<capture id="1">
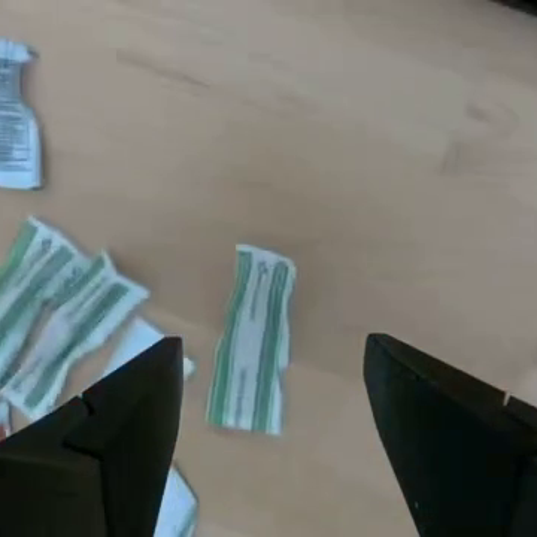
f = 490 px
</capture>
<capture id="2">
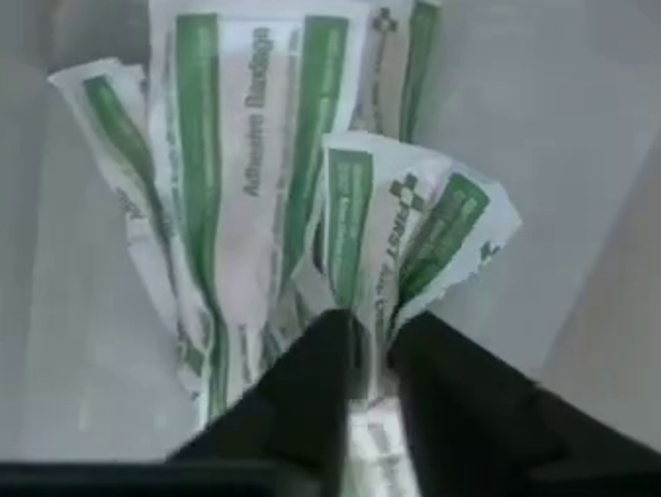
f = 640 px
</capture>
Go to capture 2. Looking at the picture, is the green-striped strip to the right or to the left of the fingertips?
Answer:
right
